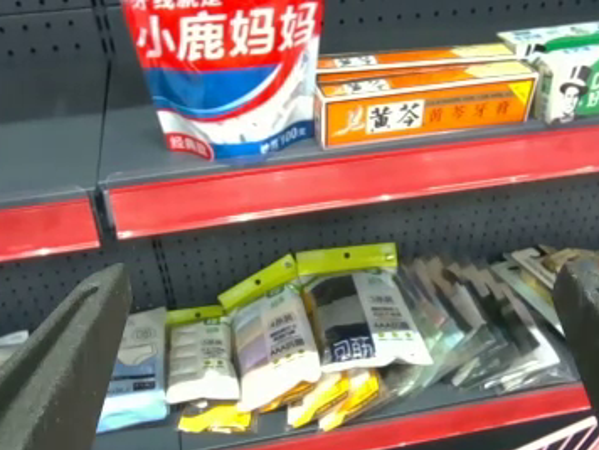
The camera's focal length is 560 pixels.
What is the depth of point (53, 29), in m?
0.62
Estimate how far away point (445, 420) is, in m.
0.77
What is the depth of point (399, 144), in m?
0.46
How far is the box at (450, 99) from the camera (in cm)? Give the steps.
Physical size ≈ 18.9 cm
Opposite edges: (314, 118), (533, 88)
Size in pixels = √((533 − 314)² + (118 − 88)²) = 221 px
Distance from the camera = focal length × physical size ÷ size in pixels = 560 × 18.9 ÷ 221 = 47.9 cm
